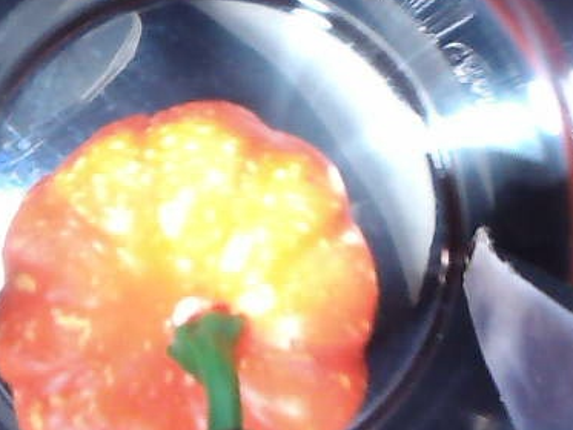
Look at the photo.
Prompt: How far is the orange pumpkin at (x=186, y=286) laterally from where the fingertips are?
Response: Left 7 mm

